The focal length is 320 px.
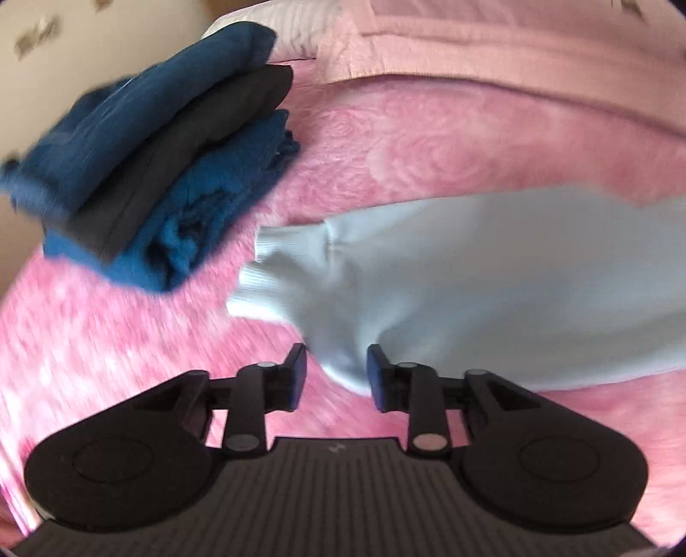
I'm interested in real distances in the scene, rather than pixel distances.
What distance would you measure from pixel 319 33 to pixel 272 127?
13.41 inches

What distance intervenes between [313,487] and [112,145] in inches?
8.04

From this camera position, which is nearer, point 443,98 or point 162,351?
point 162,351

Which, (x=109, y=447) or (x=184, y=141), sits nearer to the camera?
(x=109, y=447)

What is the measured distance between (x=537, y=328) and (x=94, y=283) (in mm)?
381

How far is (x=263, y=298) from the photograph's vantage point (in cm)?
18.8

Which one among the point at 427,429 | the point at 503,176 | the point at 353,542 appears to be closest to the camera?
the point at 353,542

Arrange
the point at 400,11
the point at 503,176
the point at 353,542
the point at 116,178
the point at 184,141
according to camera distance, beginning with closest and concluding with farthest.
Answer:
the point at 353,542, the point at 116,178, the point at 184,141, the point at 503,176, the point at 400,11

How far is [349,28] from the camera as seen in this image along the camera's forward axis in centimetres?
35.0

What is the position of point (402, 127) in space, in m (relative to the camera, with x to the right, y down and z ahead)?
(0.079, -0.173, 0.340)

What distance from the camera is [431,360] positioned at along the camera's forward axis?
156 mm

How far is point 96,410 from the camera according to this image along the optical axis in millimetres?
178

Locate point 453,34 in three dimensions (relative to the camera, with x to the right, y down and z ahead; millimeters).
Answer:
(158, -320, 315)

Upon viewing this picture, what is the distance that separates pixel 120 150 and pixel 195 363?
14.7 centimetres

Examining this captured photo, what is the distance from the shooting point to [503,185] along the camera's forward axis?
0.258m

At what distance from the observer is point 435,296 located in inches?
6.84

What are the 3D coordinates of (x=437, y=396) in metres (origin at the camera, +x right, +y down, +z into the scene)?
(0.028, 0.033, 0.080)

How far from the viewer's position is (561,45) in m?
0.263

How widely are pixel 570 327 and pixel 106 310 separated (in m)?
0.357

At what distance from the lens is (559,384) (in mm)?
135

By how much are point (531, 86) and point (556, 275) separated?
333 mm

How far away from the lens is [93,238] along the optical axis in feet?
0.527
